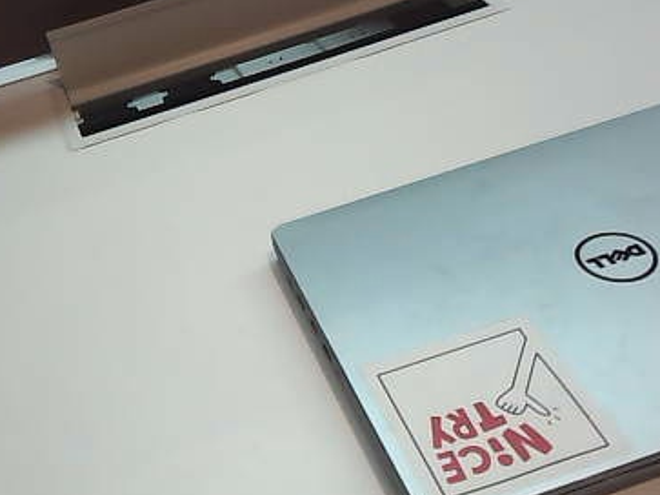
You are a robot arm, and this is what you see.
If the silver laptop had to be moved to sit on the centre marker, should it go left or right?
Left
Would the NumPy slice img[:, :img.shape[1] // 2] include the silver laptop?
No
